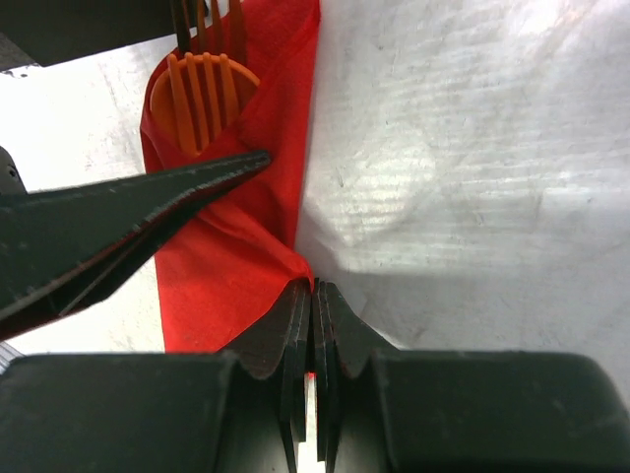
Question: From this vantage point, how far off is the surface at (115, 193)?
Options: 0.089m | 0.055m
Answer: 0.089m

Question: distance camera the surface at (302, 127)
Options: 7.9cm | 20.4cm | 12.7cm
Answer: 12.7cm

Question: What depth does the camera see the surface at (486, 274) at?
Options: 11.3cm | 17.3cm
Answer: 11.3cm

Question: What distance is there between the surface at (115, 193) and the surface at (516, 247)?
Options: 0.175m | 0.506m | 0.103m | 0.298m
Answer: 0.103m

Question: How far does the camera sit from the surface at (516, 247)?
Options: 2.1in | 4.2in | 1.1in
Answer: 4.2in

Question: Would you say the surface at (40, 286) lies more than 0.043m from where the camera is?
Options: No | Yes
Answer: Yes

